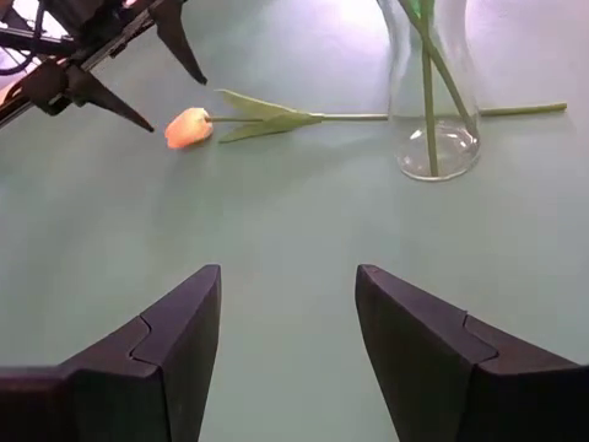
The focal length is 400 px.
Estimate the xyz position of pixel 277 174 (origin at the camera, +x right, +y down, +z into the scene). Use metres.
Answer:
(-0.014, -0.038, 0.326)

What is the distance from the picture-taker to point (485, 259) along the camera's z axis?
0.24 metres

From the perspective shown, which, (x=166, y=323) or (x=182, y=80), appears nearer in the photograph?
(x=166, y=323)

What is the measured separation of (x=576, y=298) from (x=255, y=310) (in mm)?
178

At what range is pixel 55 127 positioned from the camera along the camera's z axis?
19.69 inches

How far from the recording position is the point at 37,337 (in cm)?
31.5

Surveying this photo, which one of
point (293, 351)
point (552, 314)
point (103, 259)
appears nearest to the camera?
point (552, 314)

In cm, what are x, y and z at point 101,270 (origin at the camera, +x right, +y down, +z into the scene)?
(-16.8, 4.3, 33.2)

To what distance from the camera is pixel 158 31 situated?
355mm

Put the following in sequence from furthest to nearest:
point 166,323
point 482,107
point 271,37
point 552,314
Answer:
point 271,37 > point 482,107 > point 552,314 > point 166,323

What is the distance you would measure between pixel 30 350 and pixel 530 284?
36.2 centimetres

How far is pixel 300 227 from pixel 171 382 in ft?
0.77

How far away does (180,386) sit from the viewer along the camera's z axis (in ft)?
0.21

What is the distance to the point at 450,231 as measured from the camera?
253 millimetres

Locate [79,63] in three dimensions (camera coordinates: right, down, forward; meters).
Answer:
(-0.194, -0.142, 0.340)

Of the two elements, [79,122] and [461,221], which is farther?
[79,122]

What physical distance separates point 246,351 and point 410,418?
0.18 meters

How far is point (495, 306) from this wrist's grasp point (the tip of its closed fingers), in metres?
0.16

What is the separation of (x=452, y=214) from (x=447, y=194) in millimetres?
15

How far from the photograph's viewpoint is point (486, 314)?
22.2 cm

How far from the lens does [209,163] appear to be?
0.36m

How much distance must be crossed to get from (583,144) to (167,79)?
41.3 cm

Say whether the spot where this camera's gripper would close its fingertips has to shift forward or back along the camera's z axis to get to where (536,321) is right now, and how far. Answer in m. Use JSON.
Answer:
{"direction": "forward", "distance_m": 0.103}

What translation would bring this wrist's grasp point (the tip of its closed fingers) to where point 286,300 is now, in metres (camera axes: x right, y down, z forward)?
(-0.007, 0.034, 0.153)

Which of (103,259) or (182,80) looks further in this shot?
(182,80)

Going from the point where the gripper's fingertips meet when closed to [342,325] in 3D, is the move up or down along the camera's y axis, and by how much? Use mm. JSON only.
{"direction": "down", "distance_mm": 45}

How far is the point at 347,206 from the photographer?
0.943 ft
